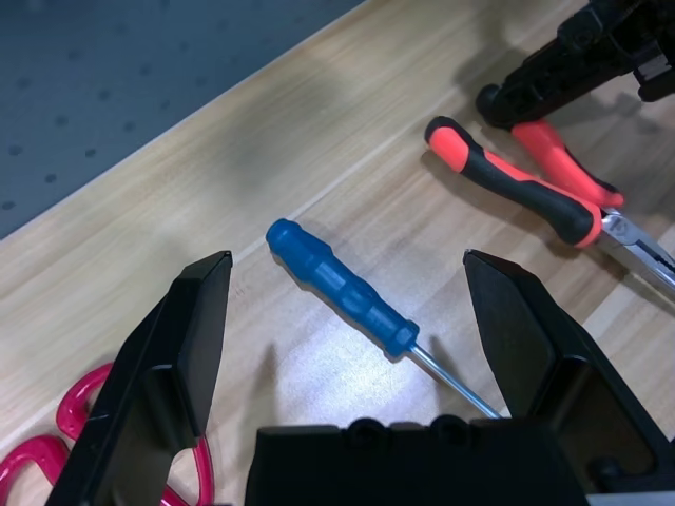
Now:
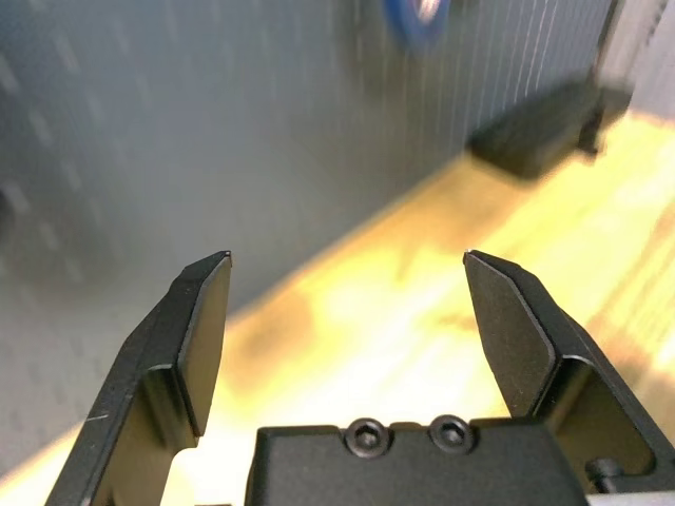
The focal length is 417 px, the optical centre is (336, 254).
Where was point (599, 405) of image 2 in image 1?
on the gripper
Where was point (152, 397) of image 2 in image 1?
on the gripper
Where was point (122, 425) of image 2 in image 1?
on the gripper
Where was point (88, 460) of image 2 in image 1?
on the gripper
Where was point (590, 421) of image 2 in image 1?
on the gripper
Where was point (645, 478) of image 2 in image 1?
on the gripper
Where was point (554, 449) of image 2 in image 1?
on the gripper
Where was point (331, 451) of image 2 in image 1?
on the gripper
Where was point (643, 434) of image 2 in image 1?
on the gripper
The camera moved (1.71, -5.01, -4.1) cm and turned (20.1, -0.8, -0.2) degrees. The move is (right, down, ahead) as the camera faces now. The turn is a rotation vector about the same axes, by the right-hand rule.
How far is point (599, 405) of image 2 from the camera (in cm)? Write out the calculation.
In image 1: it moves with the camera, so can't triangulate
Estimated depth ≈ 7.5 cm
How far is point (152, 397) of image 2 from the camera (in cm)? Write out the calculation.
In image 1: it moves with the camera, so can't triangulate
Estimated depth ≈ 8.0 cm
